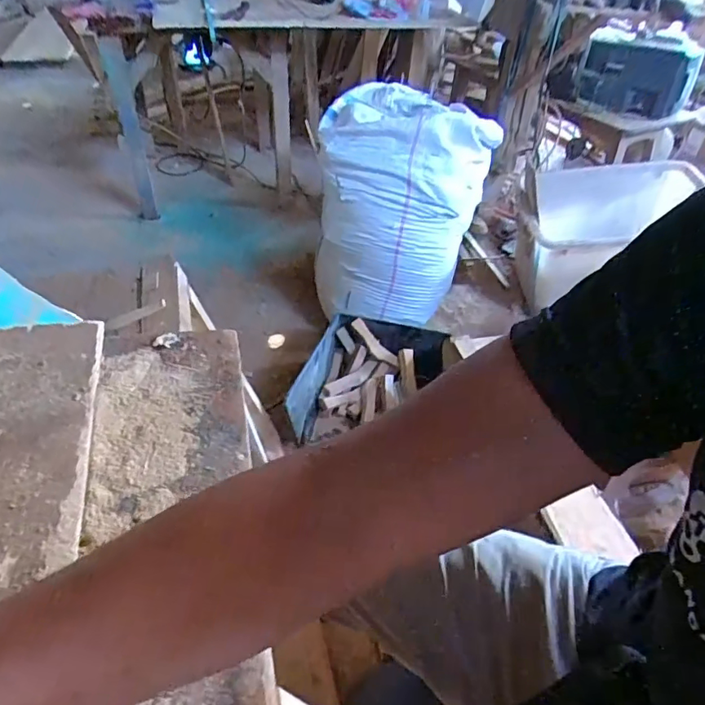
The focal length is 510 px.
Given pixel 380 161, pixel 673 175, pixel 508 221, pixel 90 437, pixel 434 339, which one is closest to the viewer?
pixel 90 437

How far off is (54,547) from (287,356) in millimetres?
1365

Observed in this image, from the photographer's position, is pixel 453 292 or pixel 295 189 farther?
pixel 295 189

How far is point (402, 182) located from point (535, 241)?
49.9 cm

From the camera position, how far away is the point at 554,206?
1.653m

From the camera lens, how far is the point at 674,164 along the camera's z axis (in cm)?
171.4

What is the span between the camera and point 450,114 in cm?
129.8

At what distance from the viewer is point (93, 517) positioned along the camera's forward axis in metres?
0.365

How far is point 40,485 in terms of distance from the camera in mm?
374

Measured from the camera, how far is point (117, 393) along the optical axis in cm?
45.1

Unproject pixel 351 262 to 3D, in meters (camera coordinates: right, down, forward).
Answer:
(-0.004, -0.261, 1.490)

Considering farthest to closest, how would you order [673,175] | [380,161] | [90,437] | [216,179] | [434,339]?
1. [216,179]
2. [673,175]
3. [434,339]
4. [380,161]
5. [90,437]

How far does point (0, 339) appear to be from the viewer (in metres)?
0.474

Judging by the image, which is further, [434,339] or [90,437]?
[434,339]

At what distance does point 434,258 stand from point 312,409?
558 mm

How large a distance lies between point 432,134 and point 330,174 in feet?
0.924

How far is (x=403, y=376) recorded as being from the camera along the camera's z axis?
1.453m

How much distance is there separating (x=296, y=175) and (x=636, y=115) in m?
1.291

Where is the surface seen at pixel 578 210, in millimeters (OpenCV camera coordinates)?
(739, -464, 1679)

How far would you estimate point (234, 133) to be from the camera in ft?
7.864

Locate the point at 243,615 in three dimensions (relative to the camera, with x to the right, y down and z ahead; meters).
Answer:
(-0.052, 0.125, 0.245)

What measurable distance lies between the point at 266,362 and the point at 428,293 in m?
0.568

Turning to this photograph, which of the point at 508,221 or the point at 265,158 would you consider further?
the point at 265,158
